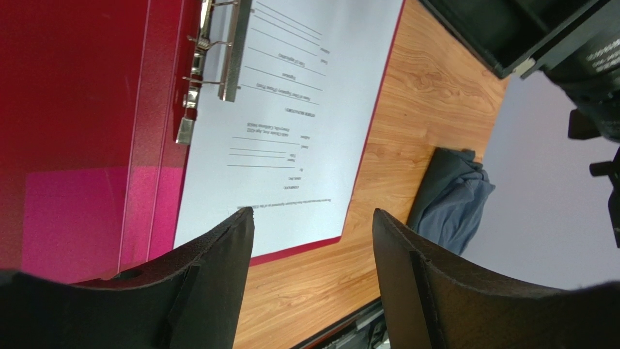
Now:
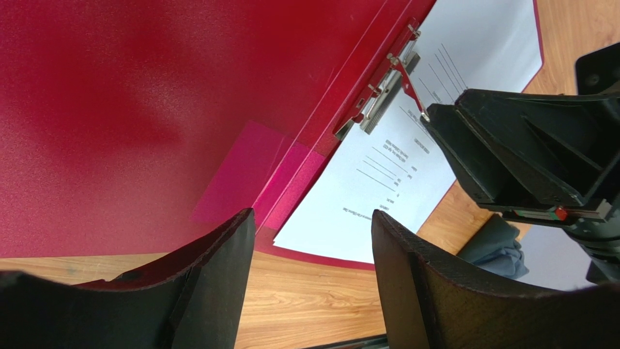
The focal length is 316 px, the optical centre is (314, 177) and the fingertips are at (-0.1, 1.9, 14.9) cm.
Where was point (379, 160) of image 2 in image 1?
[252, 145]
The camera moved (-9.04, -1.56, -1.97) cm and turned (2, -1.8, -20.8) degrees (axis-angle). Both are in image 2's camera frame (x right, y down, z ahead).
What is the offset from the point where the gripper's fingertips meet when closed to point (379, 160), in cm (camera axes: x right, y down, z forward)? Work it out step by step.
In image 1: (252, 145)
Lens distortion: small
With the camera's turn undone = (252, 145) rotated by (-2, 1.8, 20.8) degrees = (276, 138)
Parallax in x = 276 - 379 = -103 px
Pixels from centre = 276 - 314 = -38 px
Depth = (focal length * move right - pixels from centre * move ahead) / parallax = (316 * (-9.04) - (-38) * (-1.97)) / (-103) = (-2856.64 - 74.86) / (-103) = -2931.5 / (-103) = 28.5 cm
Right of the camera = (x - centre x) * depth / focal length = (379 - 314) * 28.5 / 316 = 5.9 cm
Down from the camera = (y - centre y) * depth / focal length = (160 - 177) * 28.5 / 316 = -1.5 cm
Offset = (right, down, depth) - fingertips = (5.9, -1.5, 28.5) - (-0.1, 1.9, 14.9) = (6.0, -3.4, 13.6) cm
Would the fingertips close on that exact spot? no
